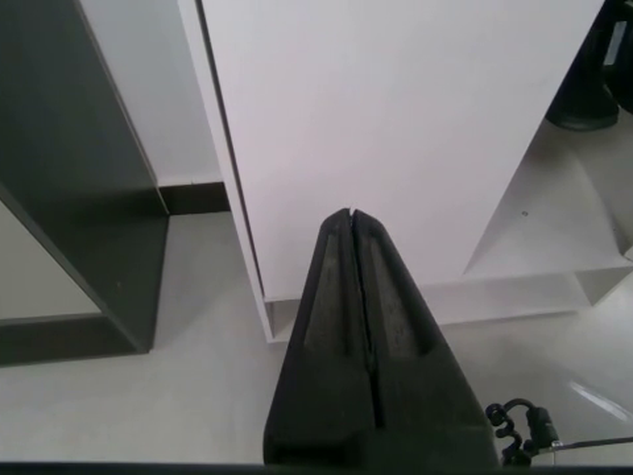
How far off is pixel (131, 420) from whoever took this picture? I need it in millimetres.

468 mm

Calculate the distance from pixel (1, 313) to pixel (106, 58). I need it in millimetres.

270 mm

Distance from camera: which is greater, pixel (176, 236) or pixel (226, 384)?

Pixel (176, 236)

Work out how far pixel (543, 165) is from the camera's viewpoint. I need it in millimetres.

529 mm

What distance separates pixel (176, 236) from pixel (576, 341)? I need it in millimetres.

537 mm

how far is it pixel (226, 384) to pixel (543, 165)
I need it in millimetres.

461 mm

